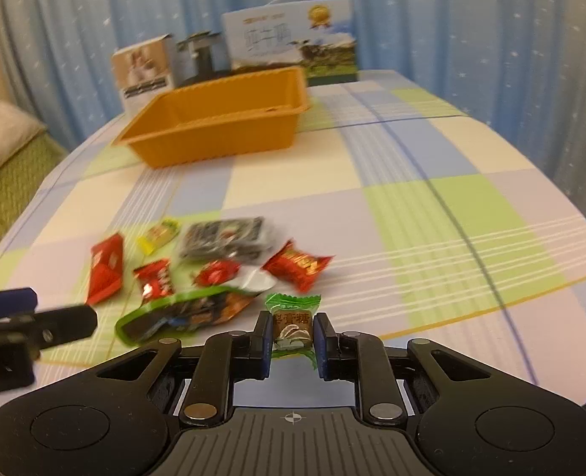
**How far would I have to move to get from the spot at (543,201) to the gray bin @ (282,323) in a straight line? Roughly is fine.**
Not in the image.

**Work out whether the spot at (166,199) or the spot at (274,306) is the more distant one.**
The spot at (166,199).

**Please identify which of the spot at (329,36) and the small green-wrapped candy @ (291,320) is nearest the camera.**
The small green-wrapped candy @ (291,320).

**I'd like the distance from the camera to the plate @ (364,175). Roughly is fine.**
Not in view.

